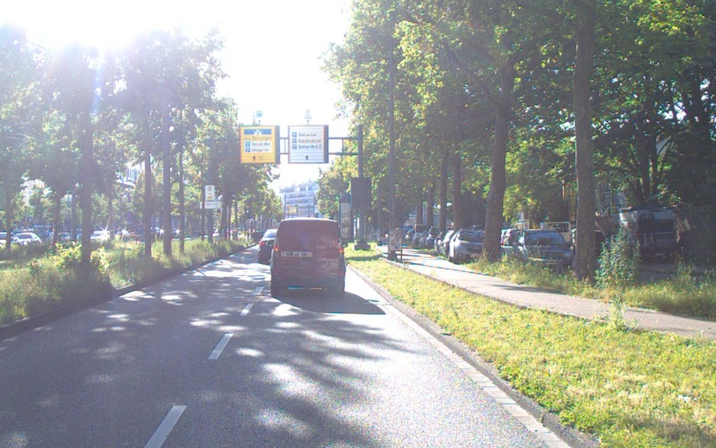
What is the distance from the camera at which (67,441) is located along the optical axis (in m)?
6.95

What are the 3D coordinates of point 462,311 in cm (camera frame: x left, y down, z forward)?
(-171, 136, 1589)

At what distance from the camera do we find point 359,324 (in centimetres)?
1601

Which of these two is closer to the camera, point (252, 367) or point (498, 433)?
point (498, 433)

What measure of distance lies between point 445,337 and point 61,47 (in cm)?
1194

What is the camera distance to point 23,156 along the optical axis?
52.1m

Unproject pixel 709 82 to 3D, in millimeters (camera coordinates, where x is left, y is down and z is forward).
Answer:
(-19061, -7332, 53143)

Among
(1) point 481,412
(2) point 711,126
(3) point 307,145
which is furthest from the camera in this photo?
(3) point 307,145

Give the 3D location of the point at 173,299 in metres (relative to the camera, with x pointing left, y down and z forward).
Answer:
(4.14, 1.60, 21.46)

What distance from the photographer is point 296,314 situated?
58.1 ft

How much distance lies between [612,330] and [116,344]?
6408 mm

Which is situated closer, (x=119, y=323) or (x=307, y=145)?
(x=119, y=323)

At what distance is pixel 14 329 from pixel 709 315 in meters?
10.3

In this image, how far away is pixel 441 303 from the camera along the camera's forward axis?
18.1 metres

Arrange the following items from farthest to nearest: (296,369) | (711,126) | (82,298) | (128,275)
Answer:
(711,126) → (128,275) → (82,298) → (296,369)

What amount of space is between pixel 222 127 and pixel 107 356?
43902 mm

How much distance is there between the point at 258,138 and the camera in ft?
196

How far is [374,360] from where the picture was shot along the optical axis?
1145 centimetres

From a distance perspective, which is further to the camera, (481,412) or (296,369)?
(296,369)

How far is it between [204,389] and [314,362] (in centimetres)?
216

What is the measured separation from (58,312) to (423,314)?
6.21 metres

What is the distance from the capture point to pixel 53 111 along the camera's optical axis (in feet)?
76.5

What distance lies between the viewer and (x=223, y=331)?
14507mm
